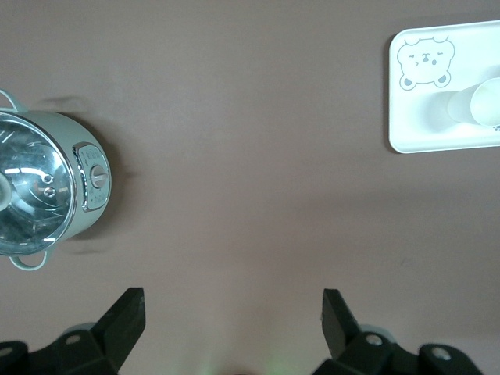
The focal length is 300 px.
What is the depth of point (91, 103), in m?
0.59
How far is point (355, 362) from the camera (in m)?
0.09
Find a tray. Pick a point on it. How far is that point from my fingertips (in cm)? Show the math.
Where the fingertips would meet: pixel (233, 305), depth ~ 16.4 cm
Tray: pixel (422, 129), depth ~ 57.6 cm
Forward = object depth - fingertip depth = 57.6 - 16.4 = 41.2 cm
Right of the fingertips ~ 33.6 cm
Down from the fingertips ~ -18.0 cm
Distance = sqrt(forward**2 + right**2 + down**2) = sqrt(41.2**2 + 33.6**2 + (-18.0)**2) = 56.1 cm
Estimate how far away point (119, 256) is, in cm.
65.2
